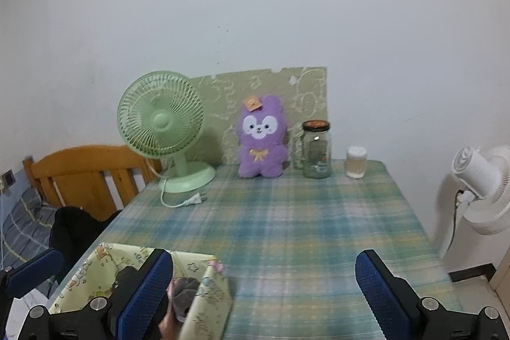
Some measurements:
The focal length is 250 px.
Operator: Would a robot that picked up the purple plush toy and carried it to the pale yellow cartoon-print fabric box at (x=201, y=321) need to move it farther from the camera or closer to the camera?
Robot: Closer
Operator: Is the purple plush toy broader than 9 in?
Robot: No
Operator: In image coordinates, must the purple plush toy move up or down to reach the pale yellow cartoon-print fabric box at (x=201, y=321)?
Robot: Down
